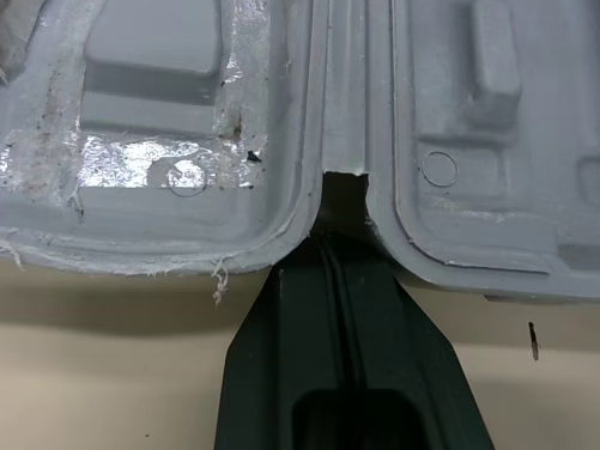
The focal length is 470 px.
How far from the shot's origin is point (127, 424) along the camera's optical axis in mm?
93

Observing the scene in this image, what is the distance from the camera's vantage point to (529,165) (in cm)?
10.6

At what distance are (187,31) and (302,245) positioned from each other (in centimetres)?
5.3

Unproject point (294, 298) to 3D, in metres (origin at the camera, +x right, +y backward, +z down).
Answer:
(-0.001, -0.069, 0.011)

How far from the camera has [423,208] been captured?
3.69 inches

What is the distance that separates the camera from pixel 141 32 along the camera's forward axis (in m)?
0.095

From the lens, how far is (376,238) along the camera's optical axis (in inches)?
3.08

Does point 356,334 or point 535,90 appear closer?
point 356,334

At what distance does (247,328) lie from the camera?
0.069 meters

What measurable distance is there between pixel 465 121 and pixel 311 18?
40 mm

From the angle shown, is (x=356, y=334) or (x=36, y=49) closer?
(x=356, y=334)

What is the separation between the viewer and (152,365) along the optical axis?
0.312 feet

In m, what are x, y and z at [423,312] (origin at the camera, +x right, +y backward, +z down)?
(0.018, -0.071, 0.013)

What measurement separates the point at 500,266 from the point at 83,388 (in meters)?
0.083

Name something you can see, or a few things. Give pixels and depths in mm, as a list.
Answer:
- hinge notch (346, 187): 84 mm

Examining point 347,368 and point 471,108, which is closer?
point 347,368

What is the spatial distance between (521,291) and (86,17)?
0.335 feet

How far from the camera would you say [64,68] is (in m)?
0.096
